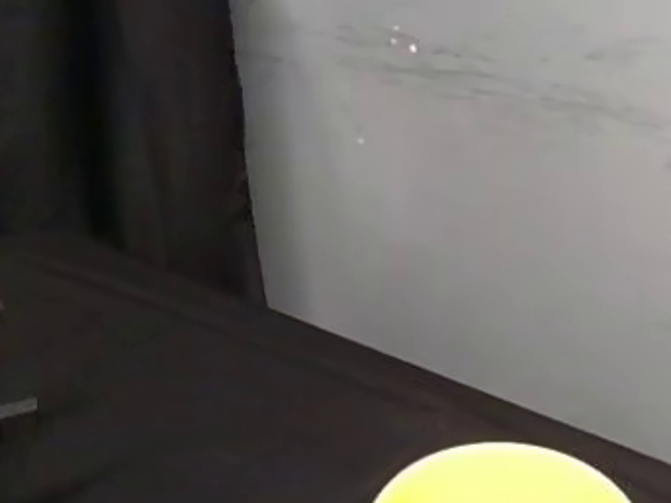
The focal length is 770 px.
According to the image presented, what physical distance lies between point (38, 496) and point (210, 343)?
7.70 inches

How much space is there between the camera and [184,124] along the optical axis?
92.7 cm

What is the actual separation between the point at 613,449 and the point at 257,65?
0.710 meters

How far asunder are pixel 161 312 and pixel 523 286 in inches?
14.54

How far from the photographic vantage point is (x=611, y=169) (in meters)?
0.700

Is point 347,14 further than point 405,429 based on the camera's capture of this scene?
Yes

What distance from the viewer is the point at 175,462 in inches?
19.53

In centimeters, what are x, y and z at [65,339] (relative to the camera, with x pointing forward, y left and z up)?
(66.5, 21.9, -7.4)

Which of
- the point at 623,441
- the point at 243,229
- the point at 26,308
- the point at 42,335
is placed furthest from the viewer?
the point at 243,229

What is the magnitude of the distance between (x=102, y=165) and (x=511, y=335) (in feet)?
1.671

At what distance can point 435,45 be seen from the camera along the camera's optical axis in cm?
80.9

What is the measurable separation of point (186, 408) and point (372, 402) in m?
0.131

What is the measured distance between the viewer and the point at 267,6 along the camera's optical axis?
0.972 meters

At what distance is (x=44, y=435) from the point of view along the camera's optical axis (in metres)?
0.536

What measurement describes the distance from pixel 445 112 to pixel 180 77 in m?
0.298

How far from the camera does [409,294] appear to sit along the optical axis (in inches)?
37.22

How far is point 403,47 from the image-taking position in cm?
83.8

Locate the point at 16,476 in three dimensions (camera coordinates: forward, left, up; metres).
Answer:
(0.497, 0.197, -0.141)

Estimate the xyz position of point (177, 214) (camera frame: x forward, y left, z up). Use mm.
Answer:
(969, 185, 41)

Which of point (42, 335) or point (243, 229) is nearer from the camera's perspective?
point (42, 335)

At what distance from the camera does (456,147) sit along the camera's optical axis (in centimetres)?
82.6

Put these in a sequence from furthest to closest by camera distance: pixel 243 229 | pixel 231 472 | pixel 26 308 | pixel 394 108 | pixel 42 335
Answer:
pixel 243 229, pixel 394 108, pixel 26 308, pixel 42 335, pixel 231 472

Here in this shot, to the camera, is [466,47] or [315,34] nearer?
[466,47]
